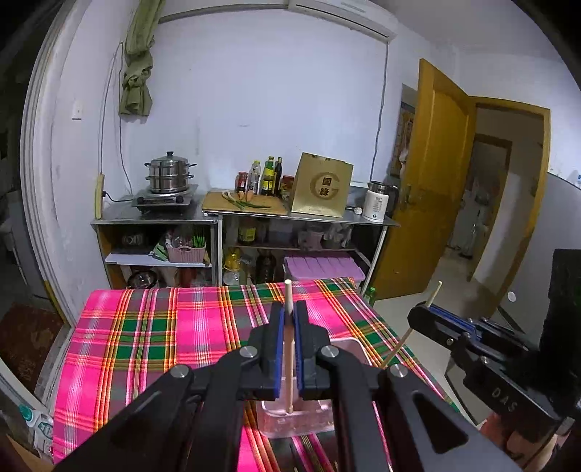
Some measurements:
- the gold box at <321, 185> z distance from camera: 110.3 centimetres.
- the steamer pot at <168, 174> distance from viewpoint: 101.1 centimetres.
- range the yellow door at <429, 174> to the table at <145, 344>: 176.7 centimetres.
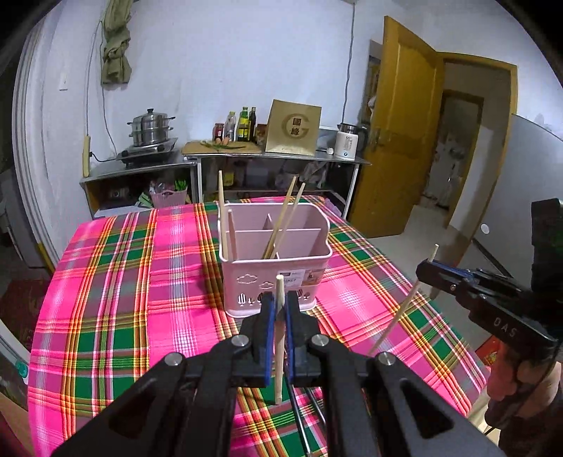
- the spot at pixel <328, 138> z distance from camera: 137.9 centimetres.
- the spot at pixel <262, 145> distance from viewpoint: 128.6 centimetres.
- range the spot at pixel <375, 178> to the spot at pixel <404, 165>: 36.2 centimetres.
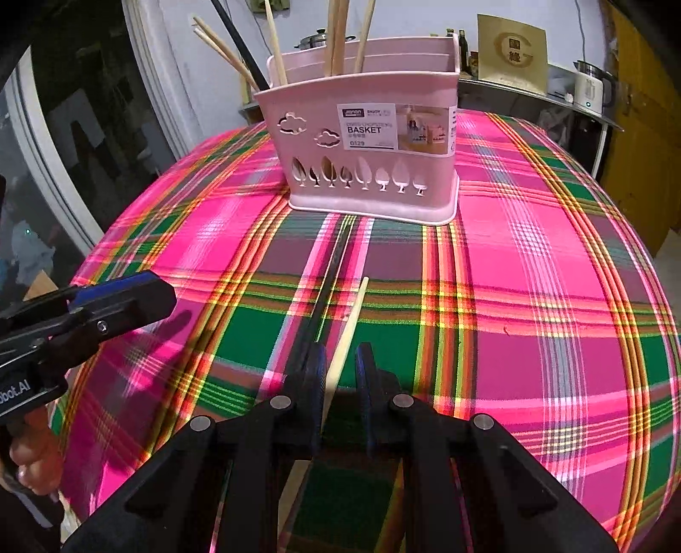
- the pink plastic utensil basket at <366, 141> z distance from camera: 15.2 centimetres.
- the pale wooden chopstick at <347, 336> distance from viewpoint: 13.5 centimetres.
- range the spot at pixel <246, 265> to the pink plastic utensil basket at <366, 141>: 12.3 centimetres.
